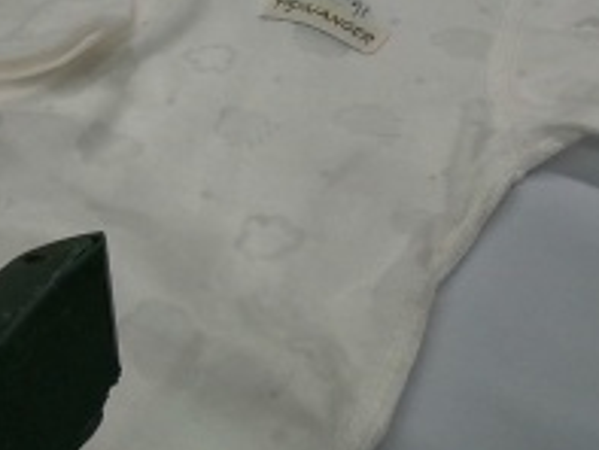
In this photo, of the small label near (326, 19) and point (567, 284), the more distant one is the small label near (326, 19).
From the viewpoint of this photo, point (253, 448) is 12.1 centimetres away.
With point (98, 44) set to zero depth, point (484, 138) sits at -3.1 centimetres.
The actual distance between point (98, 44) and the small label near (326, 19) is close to 6.9 centimetres.
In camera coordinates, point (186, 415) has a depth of 12.5 centimetres.
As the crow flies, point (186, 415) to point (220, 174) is 6.3 centimetres.
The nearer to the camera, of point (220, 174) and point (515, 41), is point (220, 174).
